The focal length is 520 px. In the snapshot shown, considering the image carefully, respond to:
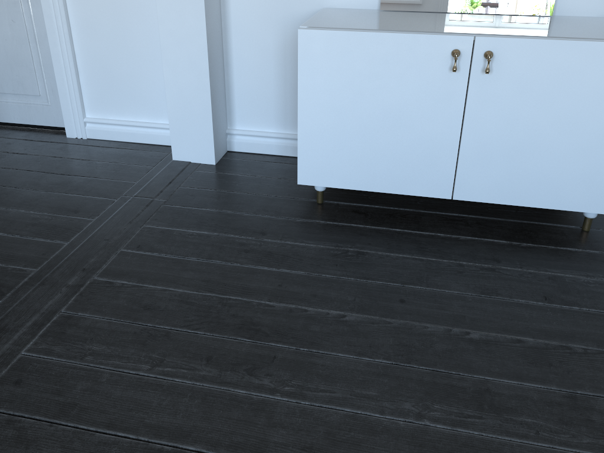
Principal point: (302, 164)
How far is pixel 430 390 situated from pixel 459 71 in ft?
3.37

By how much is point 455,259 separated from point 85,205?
1.49 meters

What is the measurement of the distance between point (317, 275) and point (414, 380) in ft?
1.67

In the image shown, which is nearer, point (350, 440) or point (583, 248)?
point (350, 440)

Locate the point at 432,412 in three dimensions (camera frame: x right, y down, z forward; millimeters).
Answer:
(311, 590, 1238)

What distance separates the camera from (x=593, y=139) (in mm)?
1777

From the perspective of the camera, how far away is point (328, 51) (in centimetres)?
184

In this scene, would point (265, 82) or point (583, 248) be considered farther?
point (265, 82)

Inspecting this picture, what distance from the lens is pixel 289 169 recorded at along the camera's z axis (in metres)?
2.50

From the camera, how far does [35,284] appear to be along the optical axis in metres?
1.67

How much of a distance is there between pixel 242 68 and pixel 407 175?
1023mm

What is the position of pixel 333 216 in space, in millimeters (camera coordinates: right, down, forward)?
(127, 208, 2093)

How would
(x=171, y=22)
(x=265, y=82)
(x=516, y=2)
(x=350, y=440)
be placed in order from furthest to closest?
(x=265, y=82), (x=171, y=22), (x=516, y=2), (x=350, y=440)

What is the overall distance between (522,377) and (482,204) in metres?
0.95

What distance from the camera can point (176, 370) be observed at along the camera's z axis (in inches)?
53.2

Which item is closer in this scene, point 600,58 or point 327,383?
point 327,383

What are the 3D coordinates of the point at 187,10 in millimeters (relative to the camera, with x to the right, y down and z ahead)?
(-496, -671, 2259)

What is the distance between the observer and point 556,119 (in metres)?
1.78

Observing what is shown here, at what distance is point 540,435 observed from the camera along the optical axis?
118cm

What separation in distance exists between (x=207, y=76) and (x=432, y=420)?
5.54ft

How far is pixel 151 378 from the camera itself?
1.33 m

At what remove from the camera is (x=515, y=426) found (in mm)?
1205

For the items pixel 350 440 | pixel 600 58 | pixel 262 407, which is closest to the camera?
pixel 350 440
